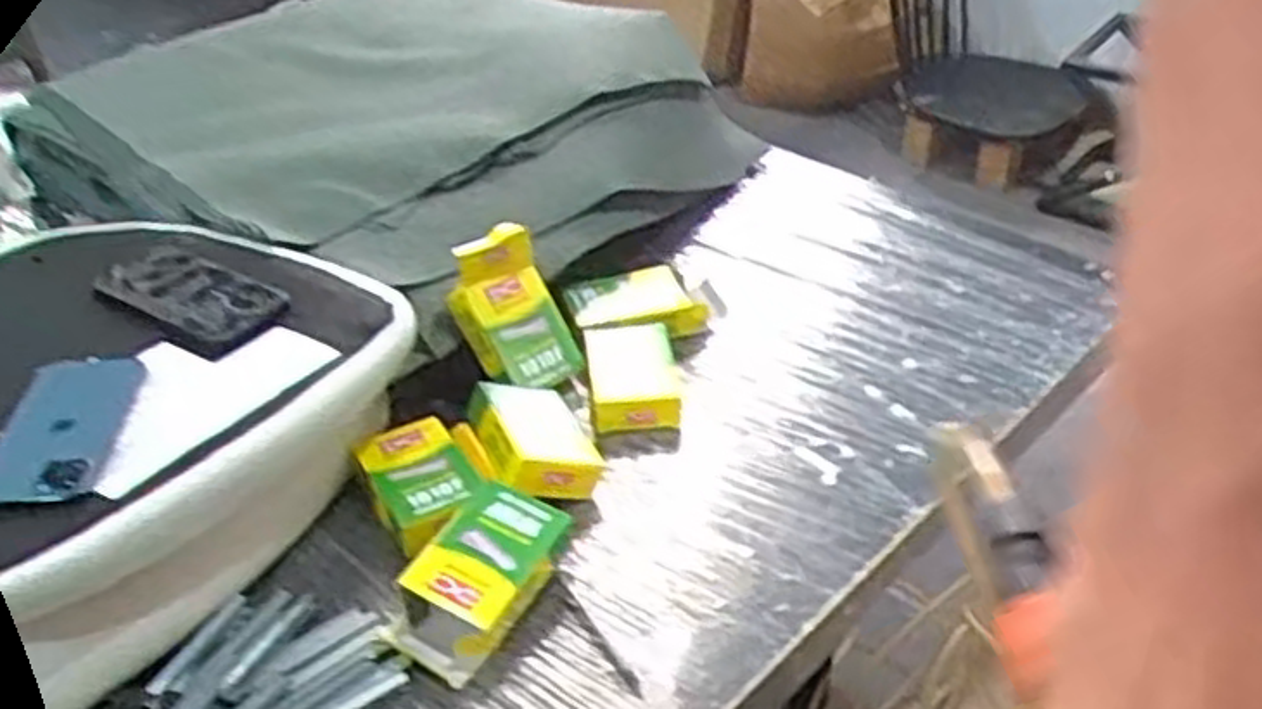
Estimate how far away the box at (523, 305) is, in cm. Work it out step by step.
Edges: (488, 231), (556, 387)
True span ~ 15.0 cm
Span in pixels = sqrt((556 - 488)**2 + (387 - 231)**2) = 170 px
Focal length ~ 1180 px
Depth = focal length * true span / span in pixels = 1180 * 15.0 / 170 = 104.1 cm
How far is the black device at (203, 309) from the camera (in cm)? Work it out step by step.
Edges: (109, 265), (263, 331)
True span ~ 13.7 cm
Span in pixels = sqrt((263 - 109)**2 + (331 - 265)**2) = 168 px
Depth = focal length * true span / span in pixels = 1180 * 13.7 / 168 = 96.2 cm
